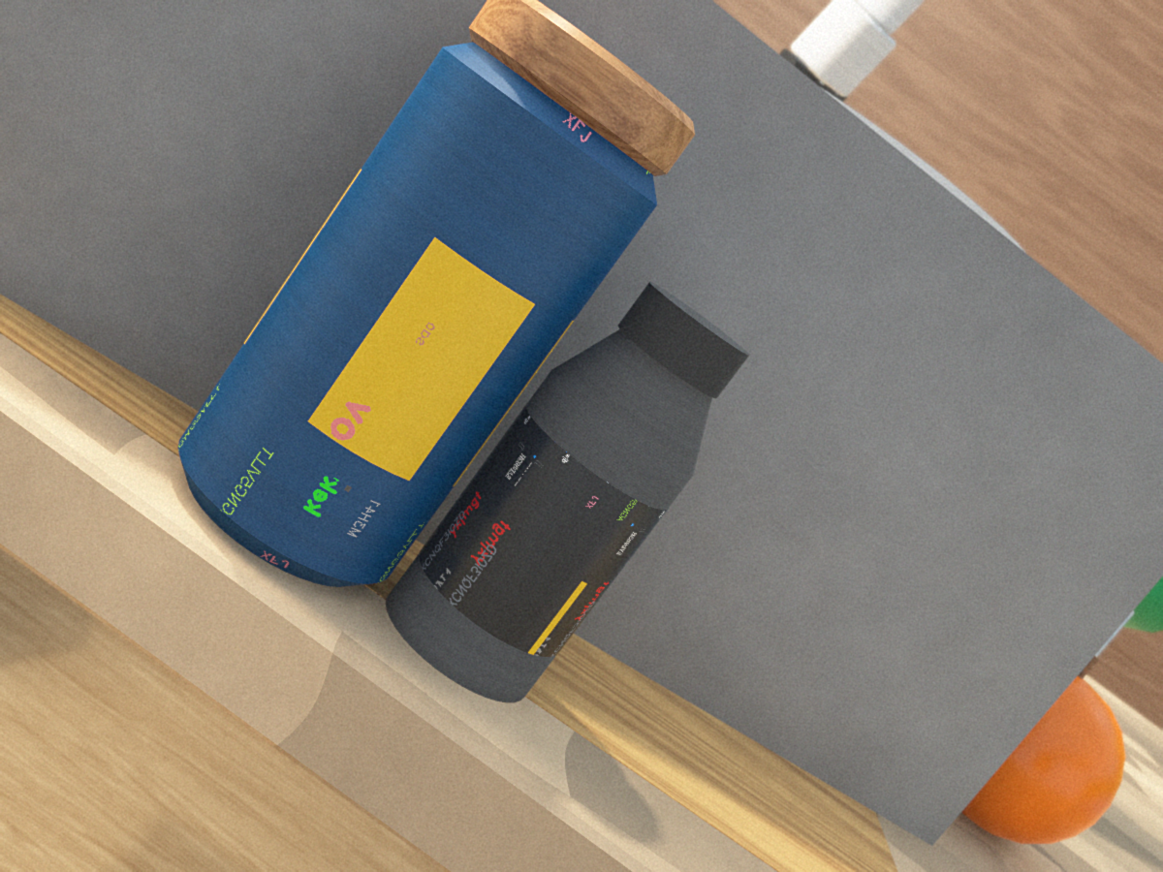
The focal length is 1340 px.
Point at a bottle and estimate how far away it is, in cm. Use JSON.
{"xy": [565, 499], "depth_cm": 31.1}
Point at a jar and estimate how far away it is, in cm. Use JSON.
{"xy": [431, 295], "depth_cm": 29.2}
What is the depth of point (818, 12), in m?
2.903
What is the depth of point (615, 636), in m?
0.411
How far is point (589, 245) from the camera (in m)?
0.299
